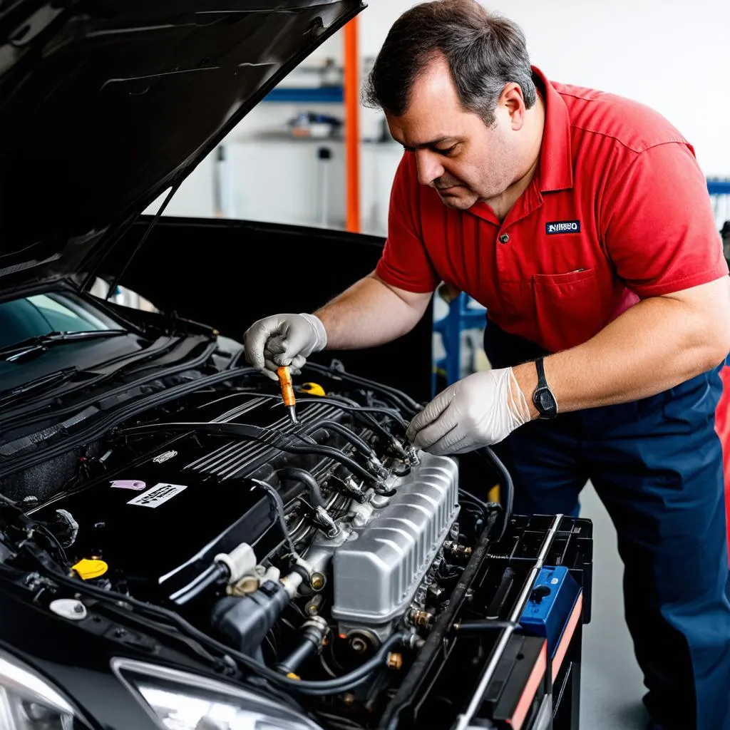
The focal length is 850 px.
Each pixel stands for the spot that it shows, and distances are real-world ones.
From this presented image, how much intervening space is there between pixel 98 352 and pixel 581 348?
1.07 meters

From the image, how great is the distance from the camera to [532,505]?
6.89ft

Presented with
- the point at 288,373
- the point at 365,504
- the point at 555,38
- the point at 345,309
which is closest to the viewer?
the point at 365,504

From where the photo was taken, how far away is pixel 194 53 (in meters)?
1.53

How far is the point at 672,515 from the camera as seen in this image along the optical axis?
1830mm

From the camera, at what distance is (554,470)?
6.71ft

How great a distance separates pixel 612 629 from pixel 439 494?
129 centimetres

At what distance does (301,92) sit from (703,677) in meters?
4.68

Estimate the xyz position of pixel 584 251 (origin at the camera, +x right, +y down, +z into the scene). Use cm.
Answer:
(45, -23, 173)

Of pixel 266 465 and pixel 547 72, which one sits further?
pixel 547 72

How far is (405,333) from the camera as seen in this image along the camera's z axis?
2342 mm

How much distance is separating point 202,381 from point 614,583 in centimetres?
165

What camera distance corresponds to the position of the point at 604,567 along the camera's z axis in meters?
2.87

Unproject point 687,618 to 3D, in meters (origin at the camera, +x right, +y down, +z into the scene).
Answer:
(0.71, 0.56, 1.88)

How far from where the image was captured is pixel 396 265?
2078 millimetres

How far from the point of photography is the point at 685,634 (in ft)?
6.07

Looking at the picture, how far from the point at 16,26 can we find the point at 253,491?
0.74 metres

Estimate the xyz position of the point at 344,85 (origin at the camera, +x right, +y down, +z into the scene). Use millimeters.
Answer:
(-133, -1825, 5570)

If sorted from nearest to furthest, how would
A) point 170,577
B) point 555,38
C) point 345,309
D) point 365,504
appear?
1. point 170,577
2. point 365,504
3. point 345,309
4. point 555,38

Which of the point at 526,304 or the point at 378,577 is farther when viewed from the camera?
the point at 526,304

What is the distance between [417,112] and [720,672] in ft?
4.53

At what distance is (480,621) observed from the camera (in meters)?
1.29

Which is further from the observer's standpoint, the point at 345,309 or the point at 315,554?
the point at 345,309
